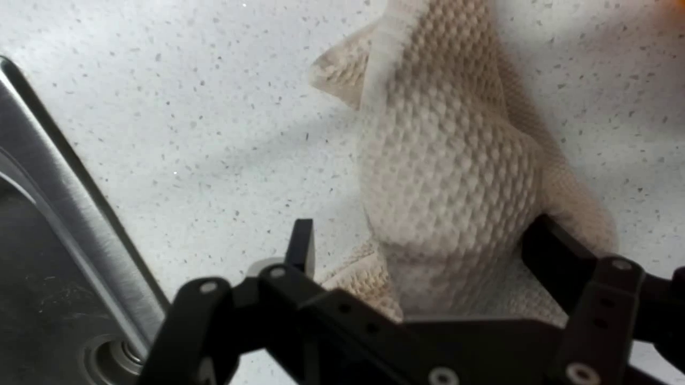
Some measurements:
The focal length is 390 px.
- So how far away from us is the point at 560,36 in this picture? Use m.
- About 0.181 meters.
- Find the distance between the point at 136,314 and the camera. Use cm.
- About 27.1 centimeters.
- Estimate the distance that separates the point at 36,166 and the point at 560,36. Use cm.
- About 29.0 centimeters.
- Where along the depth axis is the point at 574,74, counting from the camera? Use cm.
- About 18.6 centimeters.
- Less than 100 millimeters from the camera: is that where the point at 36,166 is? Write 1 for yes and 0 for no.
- 0
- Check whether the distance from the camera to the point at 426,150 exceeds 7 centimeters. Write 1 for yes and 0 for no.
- 1
